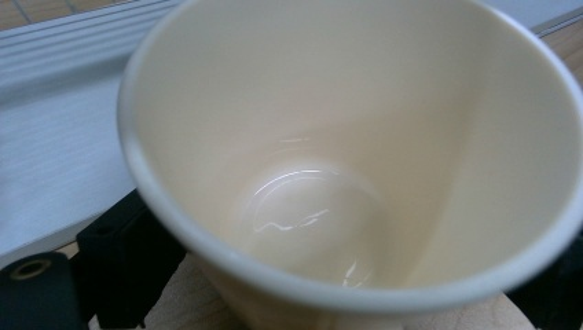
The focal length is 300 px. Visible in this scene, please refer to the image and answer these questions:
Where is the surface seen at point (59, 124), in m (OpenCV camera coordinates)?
(-0.111, -0.020, 0.142)

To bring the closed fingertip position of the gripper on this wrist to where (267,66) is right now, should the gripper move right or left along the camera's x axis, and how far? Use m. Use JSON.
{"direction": "left", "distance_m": 0.018}

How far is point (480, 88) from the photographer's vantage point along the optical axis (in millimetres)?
85

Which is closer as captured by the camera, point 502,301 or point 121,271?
point 121,271

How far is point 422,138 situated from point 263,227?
66 millimetres

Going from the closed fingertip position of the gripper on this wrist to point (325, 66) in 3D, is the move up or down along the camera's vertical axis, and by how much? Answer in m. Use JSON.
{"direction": "up", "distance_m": 0.041}

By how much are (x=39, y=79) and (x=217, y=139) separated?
13.2 cm

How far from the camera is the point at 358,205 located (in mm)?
121

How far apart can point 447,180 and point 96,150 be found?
14.4 cm

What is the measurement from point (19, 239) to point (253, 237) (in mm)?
87

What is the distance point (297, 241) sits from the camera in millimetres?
111

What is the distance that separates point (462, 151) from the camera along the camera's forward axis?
9.1cm

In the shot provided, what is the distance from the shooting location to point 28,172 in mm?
127

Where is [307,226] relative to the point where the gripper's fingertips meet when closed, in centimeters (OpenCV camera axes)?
(-0.4, 1.6, 0.2)

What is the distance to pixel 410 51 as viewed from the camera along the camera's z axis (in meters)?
0.09

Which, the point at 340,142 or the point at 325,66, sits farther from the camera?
the point at 340,142

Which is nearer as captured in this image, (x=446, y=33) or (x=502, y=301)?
(x=446, y=33)

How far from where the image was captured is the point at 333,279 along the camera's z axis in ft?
0.34

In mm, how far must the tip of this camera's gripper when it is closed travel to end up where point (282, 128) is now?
26

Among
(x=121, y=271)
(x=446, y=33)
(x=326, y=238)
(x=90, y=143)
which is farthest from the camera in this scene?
(x=90, y=143)

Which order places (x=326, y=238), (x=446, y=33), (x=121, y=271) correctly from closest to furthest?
(x=121, y=271), (x=446, y=33), (x=326, y=238)

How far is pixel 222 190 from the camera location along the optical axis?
106 millimetres

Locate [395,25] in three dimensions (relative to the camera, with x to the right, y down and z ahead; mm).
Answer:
(32, -43, 91)

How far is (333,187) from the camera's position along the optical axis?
0.414ft

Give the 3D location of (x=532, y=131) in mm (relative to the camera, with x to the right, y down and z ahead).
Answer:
(59, -8, 72)

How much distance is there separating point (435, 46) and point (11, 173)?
6.74 inches

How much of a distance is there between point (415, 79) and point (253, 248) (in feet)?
0.26
